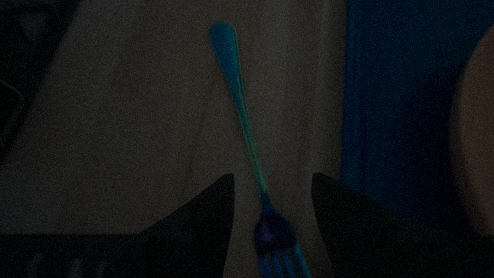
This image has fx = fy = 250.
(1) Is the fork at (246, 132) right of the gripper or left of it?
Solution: left
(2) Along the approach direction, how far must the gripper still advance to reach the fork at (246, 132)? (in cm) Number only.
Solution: 5.9
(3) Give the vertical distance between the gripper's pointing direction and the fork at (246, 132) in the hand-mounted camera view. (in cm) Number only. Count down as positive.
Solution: -0.3
